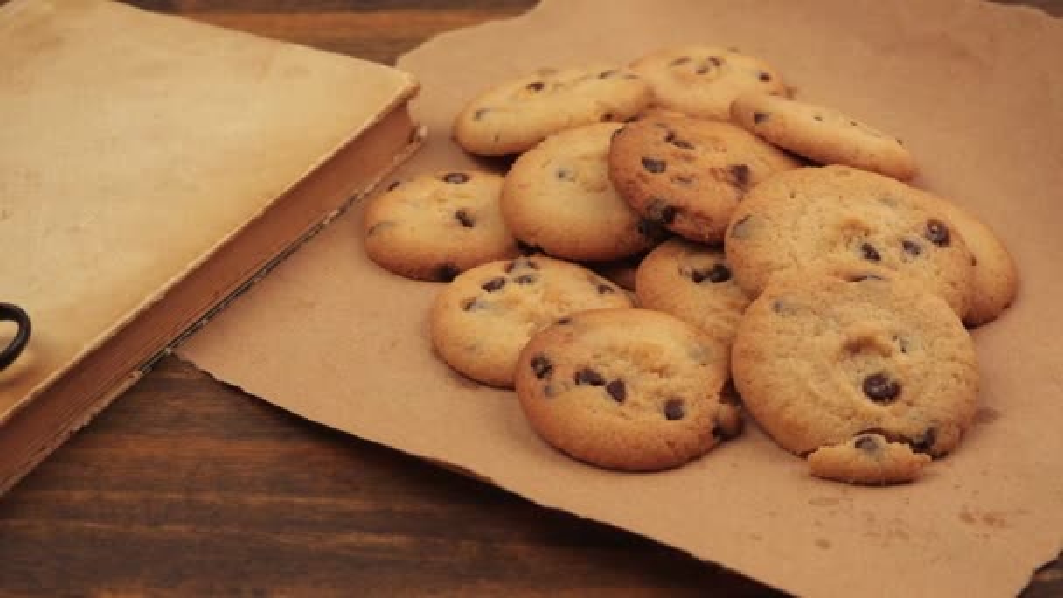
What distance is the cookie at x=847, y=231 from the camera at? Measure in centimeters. 44.4 centimetres
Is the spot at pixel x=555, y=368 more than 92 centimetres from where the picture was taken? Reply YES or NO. NO
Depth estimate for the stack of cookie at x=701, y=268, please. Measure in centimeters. 45.2 centimetres
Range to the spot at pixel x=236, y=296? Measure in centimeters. 47.8 centimetres
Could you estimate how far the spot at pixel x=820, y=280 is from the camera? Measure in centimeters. 42.6 centimetres
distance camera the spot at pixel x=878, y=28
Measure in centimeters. 56.8 centimetres
